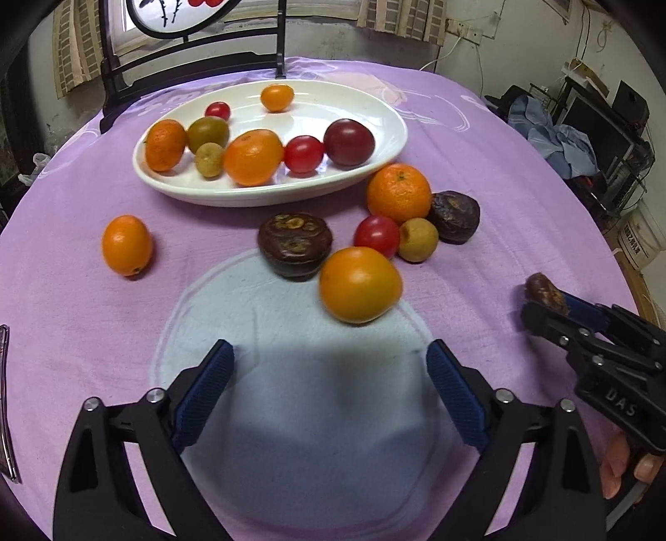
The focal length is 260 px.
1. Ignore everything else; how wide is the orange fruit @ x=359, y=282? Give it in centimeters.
3.7 centimetres
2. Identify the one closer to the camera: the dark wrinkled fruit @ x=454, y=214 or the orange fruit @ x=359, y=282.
the orange fruit
